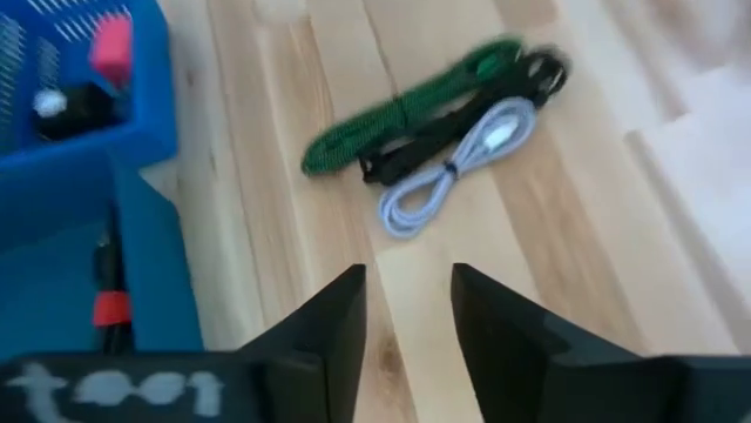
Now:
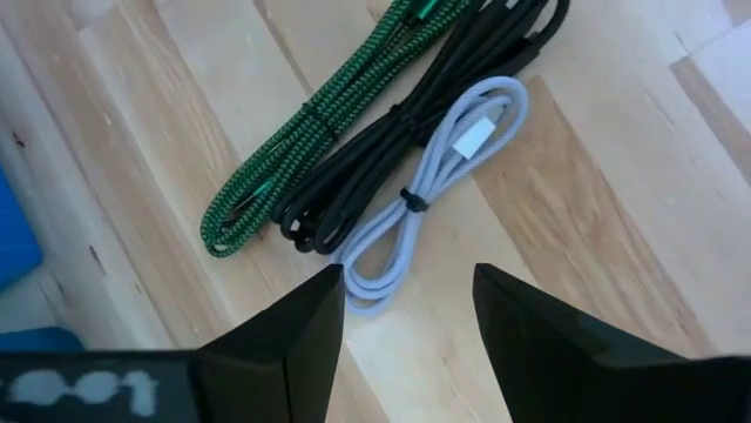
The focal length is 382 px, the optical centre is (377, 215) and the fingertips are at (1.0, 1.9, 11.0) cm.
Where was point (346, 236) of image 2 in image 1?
[399, 180]
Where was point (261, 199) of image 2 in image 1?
[348, 147]
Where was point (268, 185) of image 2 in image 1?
[355, 140]
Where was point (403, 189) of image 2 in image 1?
[445, 159]
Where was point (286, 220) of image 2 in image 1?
[362, 160]
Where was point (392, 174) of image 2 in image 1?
[441, 150]
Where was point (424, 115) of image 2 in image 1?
[468, 119]
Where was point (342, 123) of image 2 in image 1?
[415, 115]
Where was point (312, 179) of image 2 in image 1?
[388, 140]
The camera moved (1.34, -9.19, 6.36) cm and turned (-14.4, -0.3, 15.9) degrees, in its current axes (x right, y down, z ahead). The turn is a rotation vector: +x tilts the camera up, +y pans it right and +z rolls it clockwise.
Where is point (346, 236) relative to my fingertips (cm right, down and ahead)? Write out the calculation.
In image 1: (399, 180)
Lens distortion: small
With the camera's turn undone = (399, 180) rotated by (14.4, 0.3, -15.9) degrees = (377, 75)
Shift in y = 75 - 236 = -161 px
Pixels from centre = 75 - 215 = -140 px
Depth = (focal length * move down - pixels from centre * move ahead) / shift = (382 * (-9.19) - (-140) * 6.36) / (-161) = (-3510.58 - (-890.4)) / (-161) = -2620.18 / (-161) = 16.3 cm
Right of the camera = (x - centre x) * depth / focal length = (346 - 377) * 16.3 / 382 = -1.3 cm
Down from the camera = (y - centre y) * depth / focal length = (236 - 215) * 16.3 / 382 = 0.9 cm
From the fingertips = (right, down, depth) - fingertips = (-1.3, 0.9, 16.3) - (1.0, 1.9, 11.0) = (-2.3, -1.0, 5.3) cm
Would closing now pinch that exact spot? no
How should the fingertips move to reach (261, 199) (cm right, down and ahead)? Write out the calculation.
In image 1: (348, 147)
Lens distortion: small
With the camera's turn undone = (348, 147) rotated by (14.4, 0.3, -15.9) degrees = (315, 54)
Shift in y = 54 - 199 = -145 px
Pixels from centre = 54 - 215 = -161 px
Depth = (focal length * move down - pixels from centre * move ahead) / shift = (382 * (-9.19) - (-161) * 6.36) / (-145) = (-3510.58 - (-1023.96)) / (-145) = -2486.62 / (-145) = 17.1 cm
Right of the camera = (x - centre x) * depth / focal length = (261 - 377) * 17.1 / 382 = -5.2 cm
Down from the camera = (y - centre y) * depth / focal length = (199 - 215) * 17.1 / 382 = -0.7 cm
From the fingertips = (right, down, depth) - fingertips = (-5.2, -0.7, 17.1) - (1.0, 1.9, 11.0) = (-6.2, -2.6, 6.1) cm
Would closing now pinch that exact spot? no
